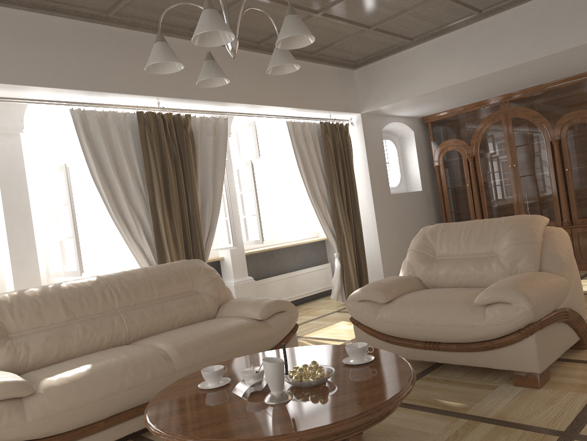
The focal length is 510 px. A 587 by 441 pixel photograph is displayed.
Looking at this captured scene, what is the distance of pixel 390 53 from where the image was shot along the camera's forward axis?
19.6ft

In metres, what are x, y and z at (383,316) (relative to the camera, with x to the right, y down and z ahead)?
(0.59, 0.63, 3.37)

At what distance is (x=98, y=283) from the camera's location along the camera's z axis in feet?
11.0

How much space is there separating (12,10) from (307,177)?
10.7ft

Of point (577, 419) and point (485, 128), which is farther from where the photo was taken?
point (485, 128)

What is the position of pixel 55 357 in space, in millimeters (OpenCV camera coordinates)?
(-1372, 790, 2936)

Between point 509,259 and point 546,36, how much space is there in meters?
2.73

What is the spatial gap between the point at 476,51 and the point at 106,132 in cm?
378

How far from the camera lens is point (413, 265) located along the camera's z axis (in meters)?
3.82

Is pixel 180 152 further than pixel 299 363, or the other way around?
pixel 180 152

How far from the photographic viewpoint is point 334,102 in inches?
239

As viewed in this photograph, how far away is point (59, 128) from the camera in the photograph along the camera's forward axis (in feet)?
14.7

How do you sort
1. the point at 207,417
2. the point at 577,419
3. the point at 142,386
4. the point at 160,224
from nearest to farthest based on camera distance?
the point at 207,417 < the point at 577,419 < the point at 142,386 < the point at 160,224

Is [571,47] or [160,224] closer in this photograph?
[160,224]

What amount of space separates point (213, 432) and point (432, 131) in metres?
6.35

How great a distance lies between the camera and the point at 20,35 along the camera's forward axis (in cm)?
364

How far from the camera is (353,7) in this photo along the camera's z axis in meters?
4.58

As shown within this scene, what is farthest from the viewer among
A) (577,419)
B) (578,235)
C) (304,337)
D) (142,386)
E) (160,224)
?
(578,235)

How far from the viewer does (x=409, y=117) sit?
723 centimetres

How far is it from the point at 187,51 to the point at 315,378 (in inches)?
139

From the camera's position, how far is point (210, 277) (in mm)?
3842

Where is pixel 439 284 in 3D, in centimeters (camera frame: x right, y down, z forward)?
(105, 46, 365)

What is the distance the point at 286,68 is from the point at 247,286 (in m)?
3.34
